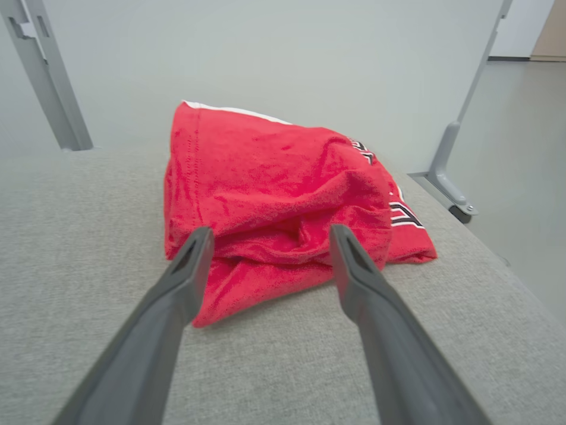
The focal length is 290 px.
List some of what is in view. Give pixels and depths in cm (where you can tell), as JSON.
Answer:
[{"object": "garment", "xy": [272, 171], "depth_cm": 20.2}, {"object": "glossy floor", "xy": [564, 148]}]

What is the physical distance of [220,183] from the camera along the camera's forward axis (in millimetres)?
188

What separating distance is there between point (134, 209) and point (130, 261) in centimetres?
6.7

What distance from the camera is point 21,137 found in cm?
59.3

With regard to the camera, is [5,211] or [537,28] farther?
[537,28]

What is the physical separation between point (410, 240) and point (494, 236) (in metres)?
1.060

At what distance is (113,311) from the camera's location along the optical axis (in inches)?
7.36

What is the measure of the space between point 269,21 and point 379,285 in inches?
24.99

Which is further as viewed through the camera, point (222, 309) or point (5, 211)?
point (5, 211)

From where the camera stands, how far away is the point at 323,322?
19.5 centimetres

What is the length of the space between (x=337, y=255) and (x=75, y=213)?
0.863 feet

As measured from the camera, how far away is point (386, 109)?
29.82 inches

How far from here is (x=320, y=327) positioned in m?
0.192

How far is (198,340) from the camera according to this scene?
0.179 metres

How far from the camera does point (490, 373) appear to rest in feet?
0.595

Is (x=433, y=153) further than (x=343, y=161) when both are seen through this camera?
Yes

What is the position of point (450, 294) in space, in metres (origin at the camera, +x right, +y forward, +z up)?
(0.123, 0.224, -0.061)

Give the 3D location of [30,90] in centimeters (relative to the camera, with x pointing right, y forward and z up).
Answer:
(-51.3, 54.5, 24.9)
